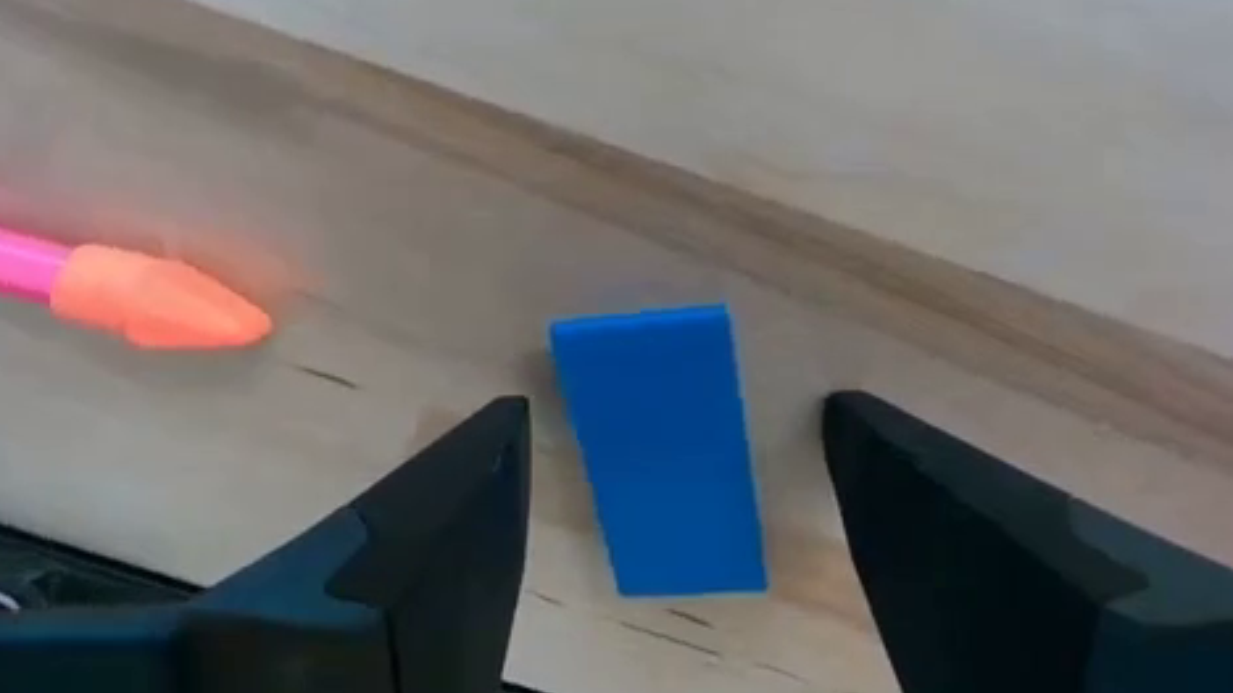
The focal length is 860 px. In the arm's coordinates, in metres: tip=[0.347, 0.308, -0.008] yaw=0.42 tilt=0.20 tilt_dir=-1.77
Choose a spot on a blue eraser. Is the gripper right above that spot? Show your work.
Blue eraser: at (657, 449)
Spot straight below the gripper: (698, 430)
Offset right in the picture ≈ -0.005 m
Offset up in the picture ≈ 0.004 m
Picture right, in the arm's axes = (cos(yaw), sin(yaw)) = (cos(0.42), sin(0.42)) = (0.913, 0.408)
Picture up, in the arm's axes = (-sin(yaw), cos(yaw)) = (-0.408, 0.913)
Move = offset right × picture right + offset up × picture up = -0.005 × (0.913, 0.408) + 0.004 × (-0.408, 0.913) = (-0.006, 0.002) m
Goal = tip + move = (0.347, 0.308) + (-0.006, 0.002) = (0.341, 0.310) m
Length of the move = √((-0.006)² + 0.002²) = 0.006 m
Lined up (within 0.02 m)? 0.006 < 0.02, so yes
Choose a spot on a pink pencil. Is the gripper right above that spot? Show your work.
Pink pencil: at (6, 275)
Spot straight below the gripper: (698, 430)
Offset right in the picture ≈ -0.075 m
Offset up in the picture ≈ 0.025 m
Picture right, in the arm's axes = (cos(yaw), sin(yaw)) = (cos(0.42), sin(0.42)) = (0.913, 0.408)
Picture up, in the arm's axes = (-sin(yaw), cos(yaw)) = (-0.408, 0.913)
Move = offset right × picture right + offset up × picture up = -0.075 × (0.913, 0.408) + 0.025 × (-0.408, 0.913) = (-0.079, -0.008) m
Goal = tip + move = (0.347, 0.308) + (-0.079, -0.008) = (0.268, 0.300) m
Length of the move = √((-0.079)² + (-0.008)²) = 0.079 m
Lined up (within 0.02 m)? 0.079 ≥ 0.02, so no
